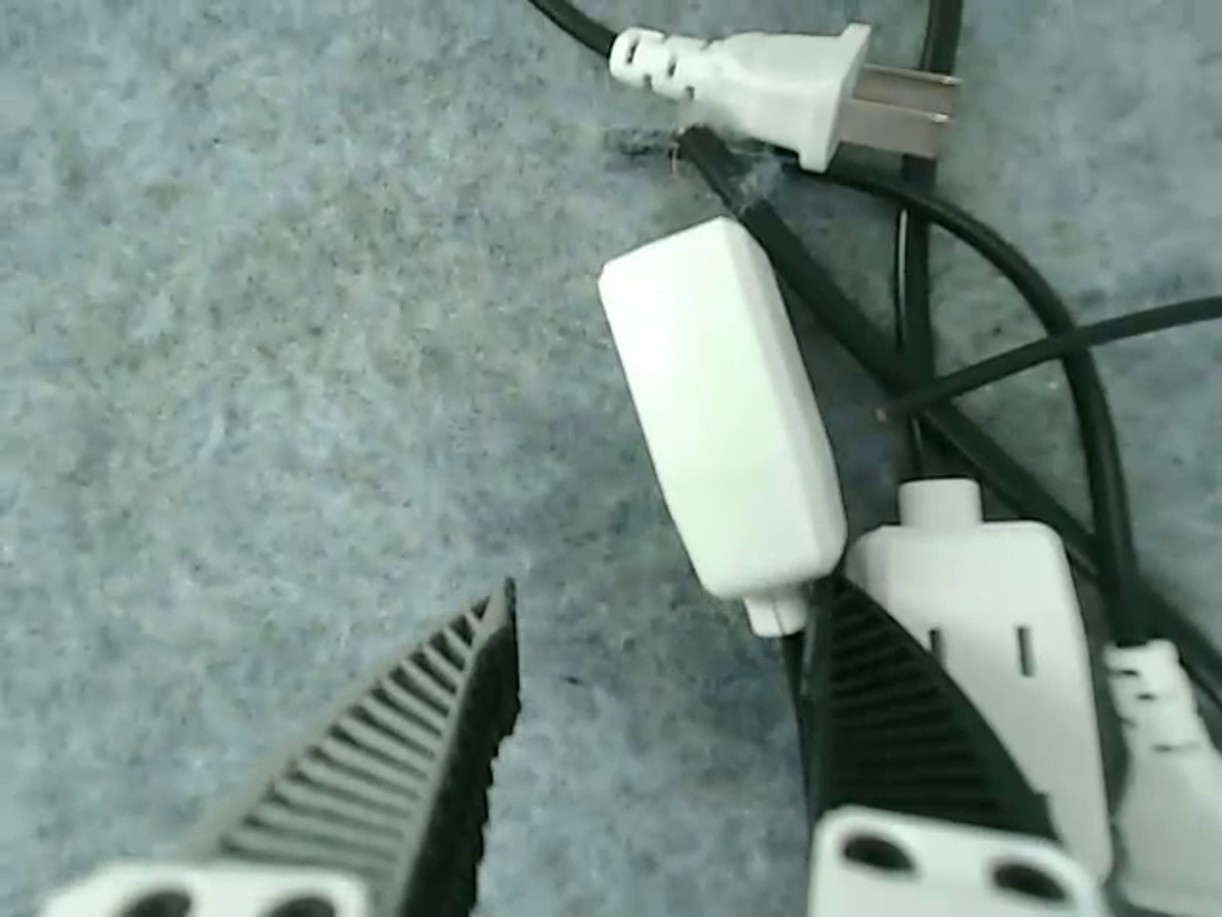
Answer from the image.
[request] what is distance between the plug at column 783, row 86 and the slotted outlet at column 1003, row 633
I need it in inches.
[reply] 3.3 in
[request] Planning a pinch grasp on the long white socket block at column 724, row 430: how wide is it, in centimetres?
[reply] 2.3 cm
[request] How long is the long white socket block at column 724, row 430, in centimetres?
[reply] 5.8 cm
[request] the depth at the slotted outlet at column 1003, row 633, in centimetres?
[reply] 12.0 cm
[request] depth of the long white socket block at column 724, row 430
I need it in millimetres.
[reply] 113 mm
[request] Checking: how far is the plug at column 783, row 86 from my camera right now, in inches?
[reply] 5.0 in
